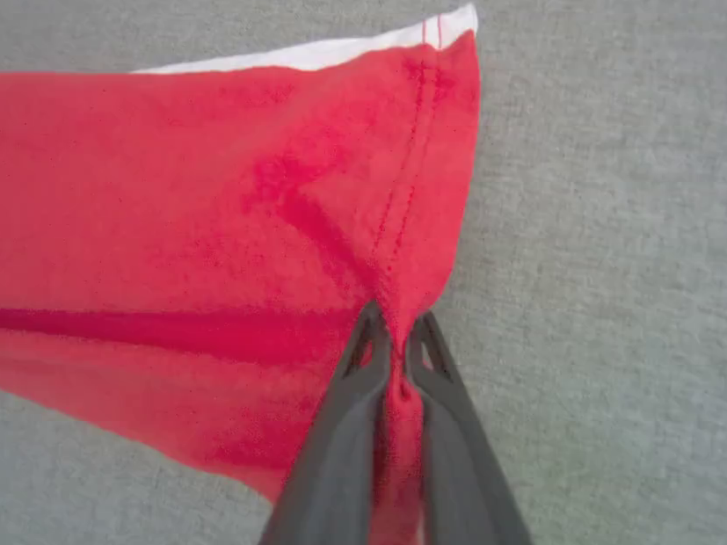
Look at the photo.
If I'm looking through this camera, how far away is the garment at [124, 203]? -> 0.156 m
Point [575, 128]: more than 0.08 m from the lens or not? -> Yes
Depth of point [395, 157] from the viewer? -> 0.128 m
